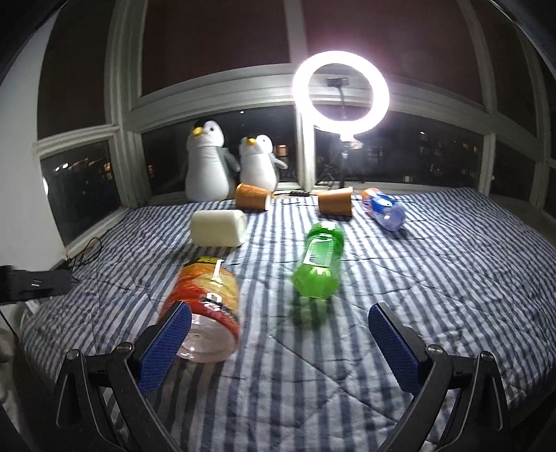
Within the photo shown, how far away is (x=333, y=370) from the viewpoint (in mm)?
187

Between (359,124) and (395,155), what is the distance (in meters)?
0.282

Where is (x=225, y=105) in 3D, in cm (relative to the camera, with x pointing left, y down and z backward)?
(18.1, -46.1, -60.9)

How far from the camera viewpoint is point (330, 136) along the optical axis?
662 mm

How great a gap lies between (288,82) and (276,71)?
57mm

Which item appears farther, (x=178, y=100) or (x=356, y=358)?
(x=178, y=100)

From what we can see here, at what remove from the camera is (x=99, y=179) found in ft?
1.987

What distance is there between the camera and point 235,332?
184 mm

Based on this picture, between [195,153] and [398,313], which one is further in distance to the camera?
[195,153]

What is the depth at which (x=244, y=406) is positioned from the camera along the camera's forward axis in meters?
0.157

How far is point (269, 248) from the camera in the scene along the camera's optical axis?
0.409 meters

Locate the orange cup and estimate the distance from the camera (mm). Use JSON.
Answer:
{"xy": [203, 306], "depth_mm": 176}

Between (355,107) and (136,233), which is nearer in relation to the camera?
(136,233)

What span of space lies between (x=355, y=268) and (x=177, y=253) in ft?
1.134

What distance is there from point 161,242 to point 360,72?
26.39 inches

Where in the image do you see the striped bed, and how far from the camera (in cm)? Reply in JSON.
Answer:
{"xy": [434, 278], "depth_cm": 28.3}

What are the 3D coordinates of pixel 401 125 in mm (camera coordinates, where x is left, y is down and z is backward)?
(-468, -441, -632)

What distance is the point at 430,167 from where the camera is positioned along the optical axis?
2.294ft

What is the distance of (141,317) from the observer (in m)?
0.256
